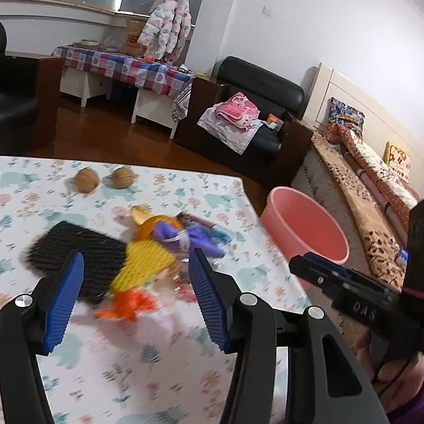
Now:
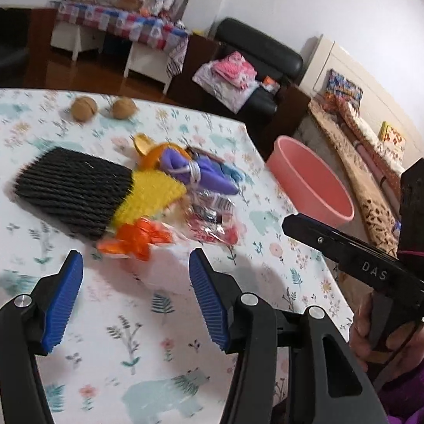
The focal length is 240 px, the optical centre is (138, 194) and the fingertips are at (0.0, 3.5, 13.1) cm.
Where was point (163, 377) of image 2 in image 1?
[148, 412]
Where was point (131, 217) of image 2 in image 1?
[125, 286]
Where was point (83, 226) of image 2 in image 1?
[86, 293]
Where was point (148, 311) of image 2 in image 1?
[137, 361]
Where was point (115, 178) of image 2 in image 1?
[113, 252]
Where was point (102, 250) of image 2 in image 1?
[98, 316]
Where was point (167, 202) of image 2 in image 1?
[157, 270]
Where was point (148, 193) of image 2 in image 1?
[141, 263]
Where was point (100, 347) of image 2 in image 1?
[97, 387]
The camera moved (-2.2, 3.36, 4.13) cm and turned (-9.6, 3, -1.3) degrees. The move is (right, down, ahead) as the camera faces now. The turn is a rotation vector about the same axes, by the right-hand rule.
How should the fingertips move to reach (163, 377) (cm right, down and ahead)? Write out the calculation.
Same point in image 1: (148, 412)
Lens distortion: too large to triangulate
Depth by eye ≈ 13.5 cm
Right of the camera ≈ 1.8 cm
Down from the camera ≈ 13.2 cm
Offset = (right, down, depth) - fingertips = (1.8, 13.2, 13.5) - (0.0, 3.5, 13.1) = (1.8, 9.7, 0.4) cm
If I closed now, would that point be between the fingertips? no
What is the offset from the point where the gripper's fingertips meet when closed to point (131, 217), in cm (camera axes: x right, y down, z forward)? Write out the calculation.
Same point in image 1: (125, 286)
Lens distortion: too large to triangulate
Depth by eye ≈ 21.3 cm
Right of the camera = (x - centre x) * depth / focal length = (131 - 138) * 21.3 / 240 = -0.6 cm
Down from the camera = (y - centre y) * depth / focal length = (217 - 194) * 21.3 / 240 = 2.0 cm
Offset = (right, down, depth) - fingertips = (-0.6, 2.0, 21.3) - (0.0, 3.5, 13.1) = (-0.6, -1.5, 8.2) cm
If I closed now, would that point be between the fingertips? no
